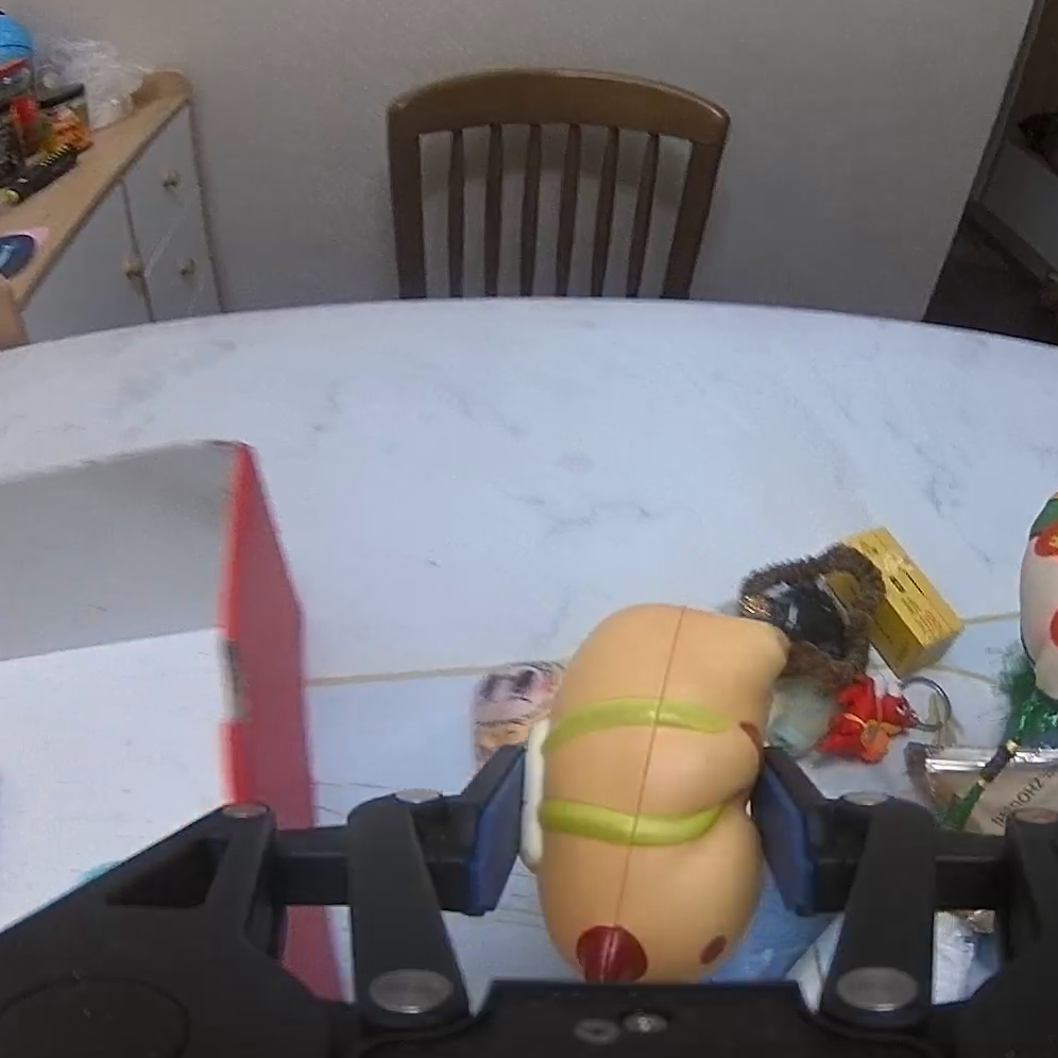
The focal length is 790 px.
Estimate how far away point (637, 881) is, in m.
0.12
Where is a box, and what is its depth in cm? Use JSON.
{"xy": [94, 627], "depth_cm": 30.5}
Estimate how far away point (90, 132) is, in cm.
66.9
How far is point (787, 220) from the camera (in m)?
1.21
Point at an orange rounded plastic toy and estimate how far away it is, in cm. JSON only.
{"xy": [643, 857], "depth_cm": 12.5}
